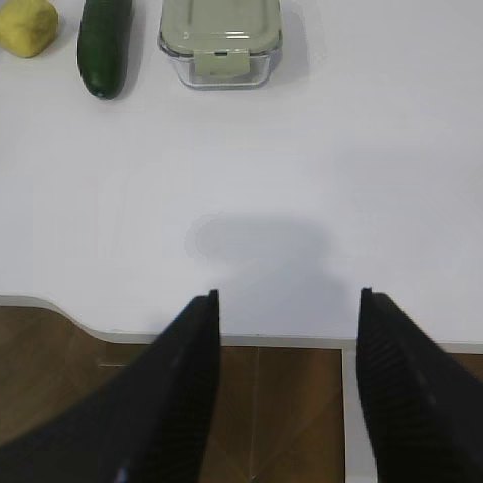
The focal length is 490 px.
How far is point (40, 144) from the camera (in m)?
0.414
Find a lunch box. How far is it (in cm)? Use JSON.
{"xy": [218, 41], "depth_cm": 41.4}
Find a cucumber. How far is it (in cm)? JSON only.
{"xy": [105, 42], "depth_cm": 44.6}
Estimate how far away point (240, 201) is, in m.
0.388
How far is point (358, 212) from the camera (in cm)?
38.6
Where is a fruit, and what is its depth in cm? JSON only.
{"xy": [25, 24], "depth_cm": 45.4}
